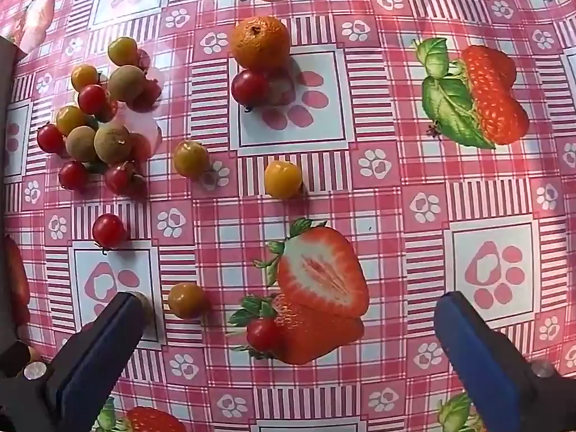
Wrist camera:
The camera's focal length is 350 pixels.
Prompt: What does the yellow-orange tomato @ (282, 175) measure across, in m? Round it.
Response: 0.02

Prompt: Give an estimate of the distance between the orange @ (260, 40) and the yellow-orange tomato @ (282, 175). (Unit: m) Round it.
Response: 0.08

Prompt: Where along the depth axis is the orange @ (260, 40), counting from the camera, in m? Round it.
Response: 0.18

